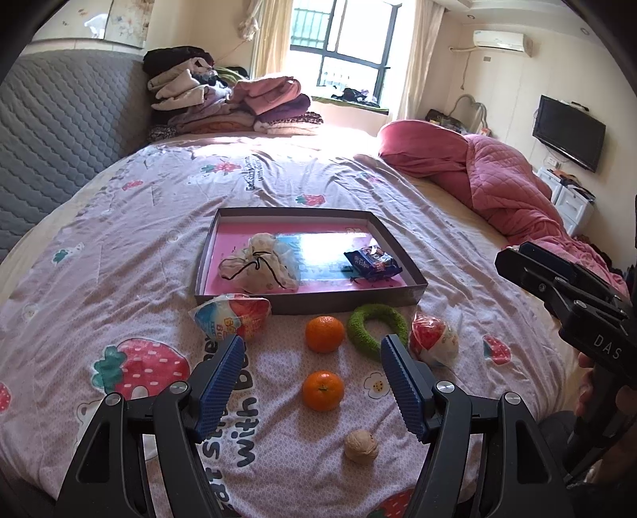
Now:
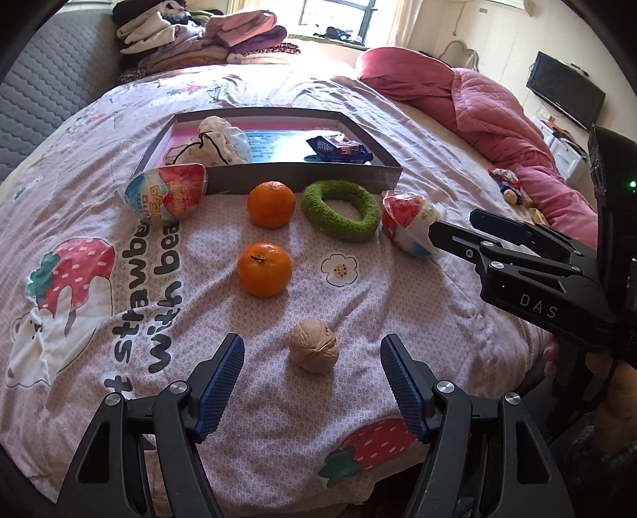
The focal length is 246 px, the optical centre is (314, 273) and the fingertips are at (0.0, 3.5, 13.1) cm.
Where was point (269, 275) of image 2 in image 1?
[329, 398]
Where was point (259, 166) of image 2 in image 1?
[311, 295]
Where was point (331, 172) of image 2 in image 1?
[369, 296]
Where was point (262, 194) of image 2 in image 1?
[319, 328]
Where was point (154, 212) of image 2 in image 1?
[226, 338]
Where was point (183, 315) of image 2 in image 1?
[262, 426]
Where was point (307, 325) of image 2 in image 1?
[359, 436]
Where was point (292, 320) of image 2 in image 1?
[344, 428]
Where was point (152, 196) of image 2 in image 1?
[226, 326]
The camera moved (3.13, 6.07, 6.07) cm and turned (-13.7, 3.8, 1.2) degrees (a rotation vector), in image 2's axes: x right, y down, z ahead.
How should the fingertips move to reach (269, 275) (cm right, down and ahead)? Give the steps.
Match in image 1: (329, 398)
Lens distortion: too large to triangulate
Depth ~ 16.1 cm
Right of the camera = (x - centre x) * depth / focal length = (269 - 314) * 16.1 / 246 = -2.9 cm
Down from the camera = (y - centre y) * depth / focal length = (275 - 273) * 16.1 / 246 = 0.1 cm
Offset = (right, down, depth) - fingertips = (-2.9, 0.1, 16.1) - (0.0, 3.5, 13.1) = (-2.9, -3.4, 3.0) cm
Between the fingers? no
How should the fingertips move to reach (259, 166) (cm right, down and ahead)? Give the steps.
Match in image 1: (311, 295)
Lens distortion: too large to triangulate
Depth ~ 21.5 cm
Right of the camera ~ -5.3 cm
Down from the camera ~ -10.2 cm
Offset = (right, down, depth) - fingertips = (-5.3, -10.2, 21.5) - (0.0, 3.5, 13.1) = (-5.3, -13.7, 8.4) cm
Between the fingers? no
